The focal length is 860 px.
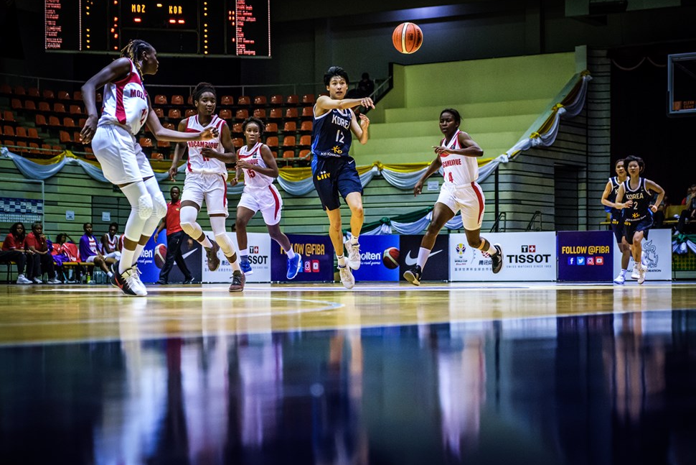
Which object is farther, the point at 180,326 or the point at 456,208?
the point at 456,208

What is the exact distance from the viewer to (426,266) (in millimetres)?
17066

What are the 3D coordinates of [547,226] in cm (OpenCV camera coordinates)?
(485, -16, 2100)

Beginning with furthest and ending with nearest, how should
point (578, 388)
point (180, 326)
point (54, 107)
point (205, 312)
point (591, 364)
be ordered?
point (54, 107) > point (205, 312) > point (180, 326) > point (591, 364) > point (578, 388)

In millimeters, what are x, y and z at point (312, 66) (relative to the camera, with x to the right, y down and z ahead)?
(-1078, -5029, 26174)

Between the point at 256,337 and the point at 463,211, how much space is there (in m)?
7.16

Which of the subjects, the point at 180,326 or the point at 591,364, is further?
the point at 180,326

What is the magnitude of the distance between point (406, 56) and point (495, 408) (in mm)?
24624

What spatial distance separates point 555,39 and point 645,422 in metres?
23.3

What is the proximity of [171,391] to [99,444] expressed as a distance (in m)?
0.46

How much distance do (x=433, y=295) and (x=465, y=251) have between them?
10096 mm

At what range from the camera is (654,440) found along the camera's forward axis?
119cm

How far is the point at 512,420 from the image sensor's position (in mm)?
1347

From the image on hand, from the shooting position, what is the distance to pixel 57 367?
194 cm

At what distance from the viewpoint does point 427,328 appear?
3243mm

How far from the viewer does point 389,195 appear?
65.4 ft

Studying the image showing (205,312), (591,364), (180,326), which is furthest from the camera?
(205,312)

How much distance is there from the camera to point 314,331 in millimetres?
3065

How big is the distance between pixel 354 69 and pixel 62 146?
8973mm

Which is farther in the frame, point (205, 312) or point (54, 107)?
point (54, 107)

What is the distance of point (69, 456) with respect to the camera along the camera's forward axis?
108cm

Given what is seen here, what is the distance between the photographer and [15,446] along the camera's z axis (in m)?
1.11

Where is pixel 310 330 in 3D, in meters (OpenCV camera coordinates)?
(-0.14, 0.35, 3.09)
